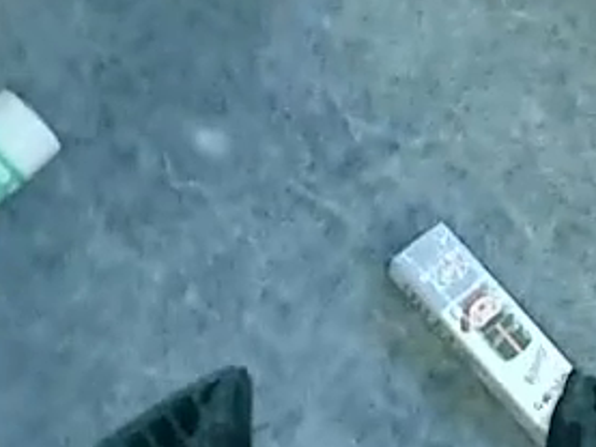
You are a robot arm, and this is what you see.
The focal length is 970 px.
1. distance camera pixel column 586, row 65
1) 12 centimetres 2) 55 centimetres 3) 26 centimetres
3) 26 centimetres
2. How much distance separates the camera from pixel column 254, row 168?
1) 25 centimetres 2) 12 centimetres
1) 25 centimetres
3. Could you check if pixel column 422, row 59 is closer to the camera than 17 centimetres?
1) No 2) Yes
1) No
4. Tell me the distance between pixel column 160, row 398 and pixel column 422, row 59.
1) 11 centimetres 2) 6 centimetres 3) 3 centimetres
1) 11 centimetres
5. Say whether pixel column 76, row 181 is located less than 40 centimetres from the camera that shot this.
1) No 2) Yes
2) Yes
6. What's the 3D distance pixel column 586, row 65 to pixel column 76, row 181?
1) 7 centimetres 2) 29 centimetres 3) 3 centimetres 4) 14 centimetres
4) 14 centimetres
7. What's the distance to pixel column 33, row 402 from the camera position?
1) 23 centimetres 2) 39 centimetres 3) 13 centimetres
1) 23 centimetres
